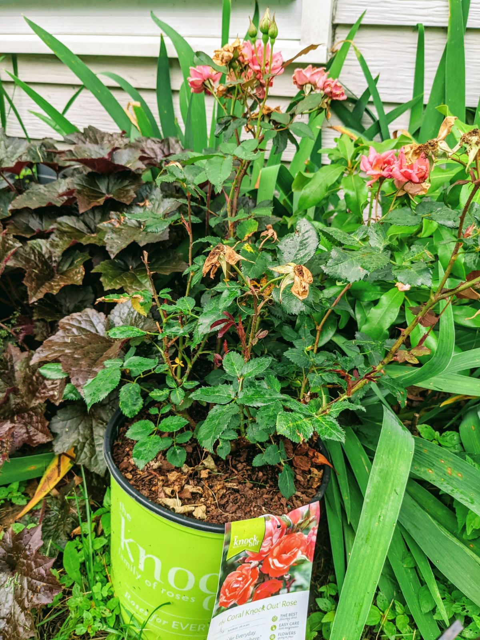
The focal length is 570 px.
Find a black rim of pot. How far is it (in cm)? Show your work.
Pixel: (163, 511)
Endpoints: (109, 470), (319, 499)
Size in pixels = sqrt((319 - 109)**2 + (499 - 470)**2) = 212 px
Actual size ~ 22.6 cm
Depth = focal length * actual size / size in pixels = 570 * 22.6 / 212 = 60.8 cm
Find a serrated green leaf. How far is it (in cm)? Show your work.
Pixel: (355, 263)
Endpoints: (323, 267), (389, 258)
Size in pixels = sqrt((389 - 323)**2 + (267 - 258)**2) = 67 px
Actual size ~ 6.1 cm
Depth = focal length * actual size / size in pixels = 570 * 6.1 / 67 = 51.9 cm
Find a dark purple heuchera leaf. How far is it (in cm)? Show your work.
Pixel: (80, 346)
Endpoints: (34, 363), (107, 328)
Size in pixels = sqrt((107 - 34)**2 + (363 - 328)**2) = 81 px
Actual size ~ 10.0 cm
Depth = focal length * actual size / size in pixels = 570 * 10.0 / 81 = 70.4 cm
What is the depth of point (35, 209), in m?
0.873
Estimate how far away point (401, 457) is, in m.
0.597
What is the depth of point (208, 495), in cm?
63.9
